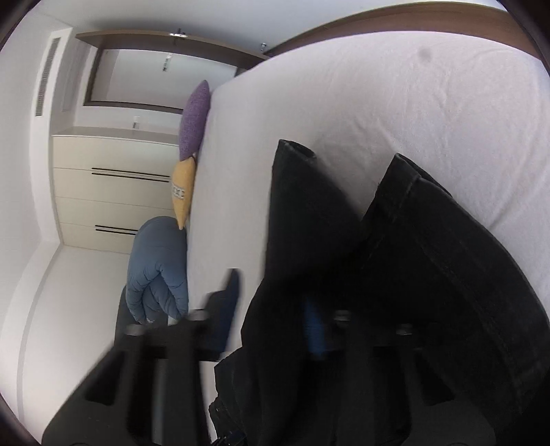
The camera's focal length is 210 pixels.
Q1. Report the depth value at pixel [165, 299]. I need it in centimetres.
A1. about 117.3 centimeters

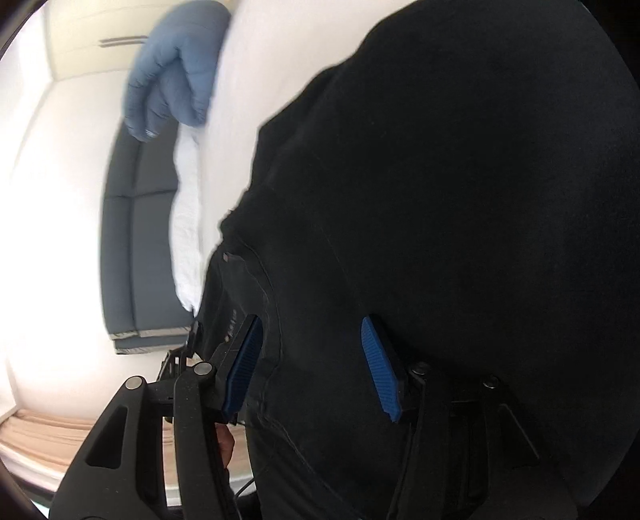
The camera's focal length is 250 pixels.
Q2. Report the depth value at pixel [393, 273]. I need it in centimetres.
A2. about 10.0 centimeters

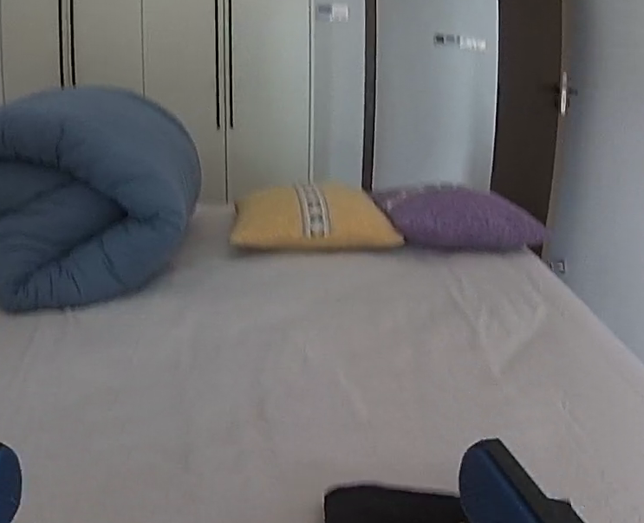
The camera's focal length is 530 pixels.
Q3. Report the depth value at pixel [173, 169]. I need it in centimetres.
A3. about 110.3 centimeters

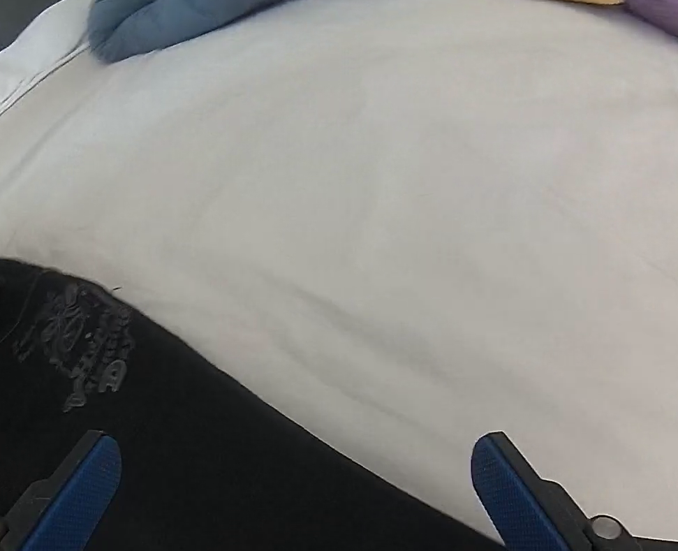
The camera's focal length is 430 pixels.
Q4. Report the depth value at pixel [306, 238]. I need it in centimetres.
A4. about 26.4 centimeters

